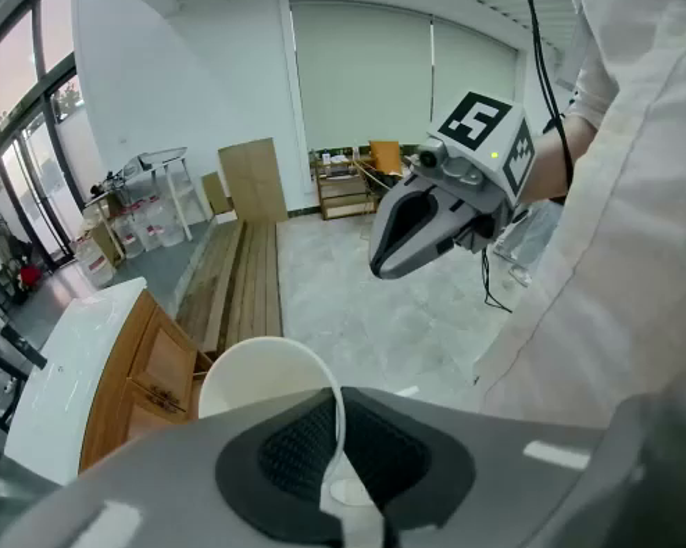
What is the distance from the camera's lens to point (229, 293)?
1.394 meters

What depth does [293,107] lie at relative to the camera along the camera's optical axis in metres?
1.972

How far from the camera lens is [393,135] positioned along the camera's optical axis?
8.419 ft

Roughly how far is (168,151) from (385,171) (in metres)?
2.291

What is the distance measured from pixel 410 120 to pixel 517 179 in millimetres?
3214

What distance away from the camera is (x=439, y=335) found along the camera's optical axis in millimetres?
1240

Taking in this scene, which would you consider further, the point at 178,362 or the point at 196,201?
the point at 196,201

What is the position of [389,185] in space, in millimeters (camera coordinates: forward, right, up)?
(1854, 428, 828)

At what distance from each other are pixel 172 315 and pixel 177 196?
1209 mm

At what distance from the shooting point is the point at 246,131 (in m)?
1.980

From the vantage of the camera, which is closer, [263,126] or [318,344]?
[318,344]

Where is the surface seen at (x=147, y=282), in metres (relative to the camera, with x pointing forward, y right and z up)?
(1.371, -1.624, -0.042)

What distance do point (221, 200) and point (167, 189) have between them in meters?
0.659

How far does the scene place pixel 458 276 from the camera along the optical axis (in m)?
1.670

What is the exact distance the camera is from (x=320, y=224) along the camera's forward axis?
8.212 ft

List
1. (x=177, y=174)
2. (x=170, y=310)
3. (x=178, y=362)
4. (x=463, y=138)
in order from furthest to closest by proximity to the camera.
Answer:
1. (x=177, y=174)
2. (x=170, y=310)
3. (x=178, y=362)
4. (x=463, y=138)

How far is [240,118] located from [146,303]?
2301mm

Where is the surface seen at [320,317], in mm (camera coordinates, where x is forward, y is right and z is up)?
(1394, -156, -292)

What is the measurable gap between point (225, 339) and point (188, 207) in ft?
5.788

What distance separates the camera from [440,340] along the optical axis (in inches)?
47.52

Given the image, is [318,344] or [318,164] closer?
[318,344]

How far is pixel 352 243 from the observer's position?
6.961 ft

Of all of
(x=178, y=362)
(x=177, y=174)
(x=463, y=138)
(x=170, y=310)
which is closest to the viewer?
(x=463, y=138)
